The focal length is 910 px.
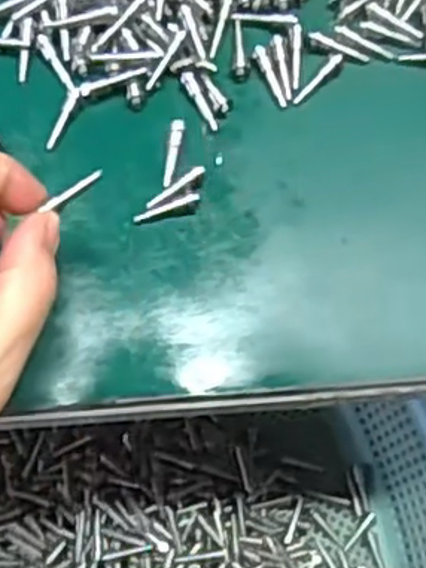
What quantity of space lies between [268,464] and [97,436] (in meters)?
0.09

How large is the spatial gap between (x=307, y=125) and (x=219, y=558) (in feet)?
0.68

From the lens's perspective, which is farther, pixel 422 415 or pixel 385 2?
pixel 422 415

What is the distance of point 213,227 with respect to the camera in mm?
332

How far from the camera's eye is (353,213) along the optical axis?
338 mm

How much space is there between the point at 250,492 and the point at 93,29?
23.8 cm

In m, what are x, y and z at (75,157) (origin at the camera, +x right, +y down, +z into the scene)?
(-0.051, -0.046, 0.333)

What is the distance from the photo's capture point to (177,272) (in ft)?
1.07

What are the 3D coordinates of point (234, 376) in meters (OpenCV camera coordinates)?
(0.007, 0.032, 0.316)

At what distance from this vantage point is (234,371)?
0.32 meters

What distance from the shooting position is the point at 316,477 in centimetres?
47.8

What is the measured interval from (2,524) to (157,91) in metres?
0.24

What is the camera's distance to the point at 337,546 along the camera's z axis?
0.46 metres

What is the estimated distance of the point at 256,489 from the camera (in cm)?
45.6

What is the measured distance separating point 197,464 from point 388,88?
204 mm

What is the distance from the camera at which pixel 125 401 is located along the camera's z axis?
0.31 meters

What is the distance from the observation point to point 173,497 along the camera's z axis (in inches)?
17.20

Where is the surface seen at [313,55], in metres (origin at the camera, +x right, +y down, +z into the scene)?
(0.037, -0.084, 0.350)

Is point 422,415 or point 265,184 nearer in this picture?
point 265,184

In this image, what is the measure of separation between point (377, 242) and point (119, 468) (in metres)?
0.18
